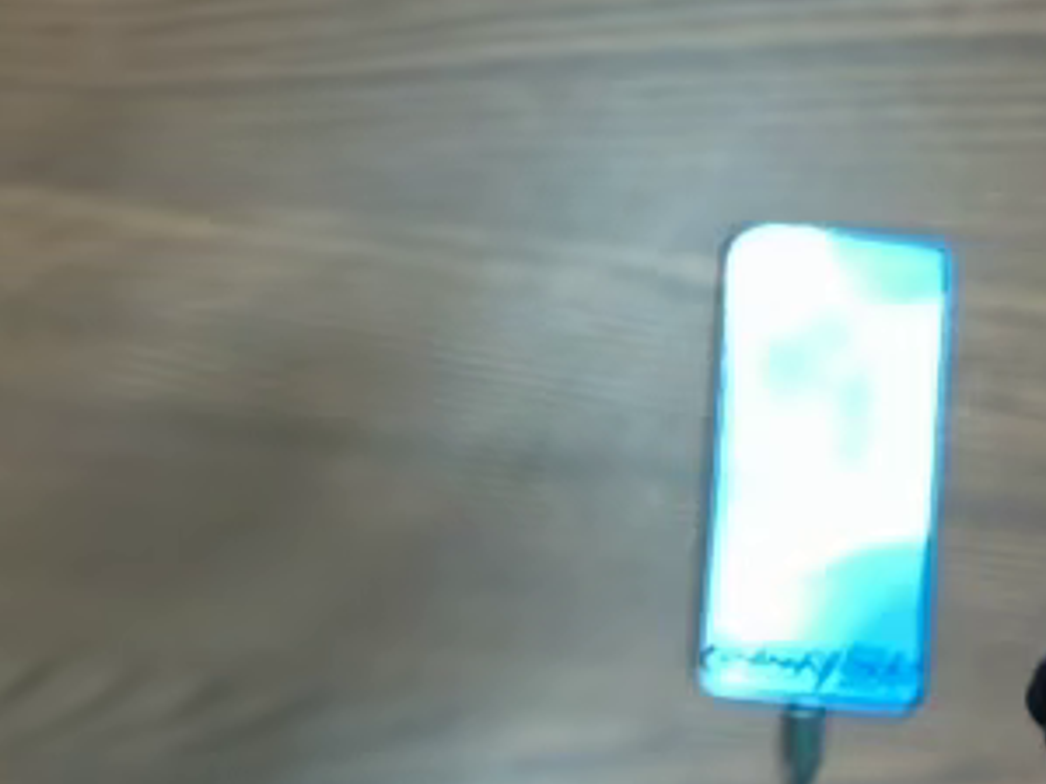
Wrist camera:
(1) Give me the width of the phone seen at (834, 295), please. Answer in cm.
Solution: That'd be about 7.7 cm.
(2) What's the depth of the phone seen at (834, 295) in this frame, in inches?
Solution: 15.5 in from the camera.
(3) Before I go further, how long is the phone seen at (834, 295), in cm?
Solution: Maybe 16.2 cm.
